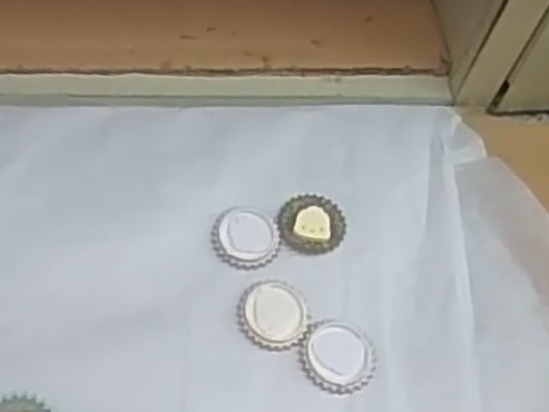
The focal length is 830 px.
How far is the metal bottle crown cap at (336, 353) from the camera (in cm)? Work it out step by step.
Opposite edges: (299, 357), (374, 357)
True size: about 3.0 cm
Size in the image = 374 - 299 = 75 px
Distance = focal length * true size / size in the image = 830 * 3.0 / 75 = 33.2 cm
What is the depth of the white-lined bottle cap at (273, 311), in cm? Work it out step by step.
Opposite edges: (237, 314), (308, 314)
True size: about 2.9 cm
Size in the image = 308 - 237 = 71 px
Distance = focal length * true size / size in the image = 830 * 2.9 / 71 = 33.9 cm
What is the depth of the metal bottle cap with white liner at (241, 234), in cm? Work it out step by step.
Opposite edges: (212, 239), (280, 239)
True size: about 3.0 cm
Size in the image = 280 - 212 = 68 px
Distance = focal length * true size / size in the image = 830 * 3.0 / 68 = 36.6 cm
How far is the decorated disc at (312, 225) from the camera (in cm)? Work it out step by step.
Opposite edges: (277, 223), (346, 223)
True size: about 3.1 cm
Size in the image = 346 - 277 = 69 px
Distance = focal length * true size / size in the image = 830 * 3.1 / 69 = 37.3 cm
